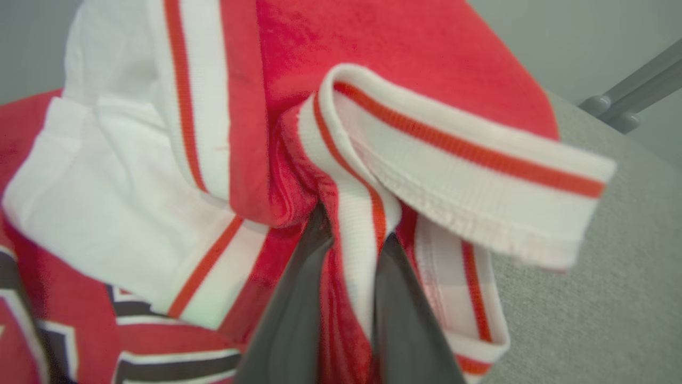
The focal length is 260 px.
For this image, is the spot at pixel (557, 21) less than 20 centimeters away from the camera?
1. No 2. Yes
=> 1. No
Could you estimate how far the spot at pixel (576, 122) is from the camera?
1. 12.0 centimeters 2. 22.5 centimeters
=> 2. 22.5 centimeters
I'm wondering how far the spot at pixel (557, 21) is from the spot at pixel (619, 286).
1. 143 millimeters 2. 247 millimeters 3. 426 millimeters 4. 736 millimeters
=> 3. 426 millimeters
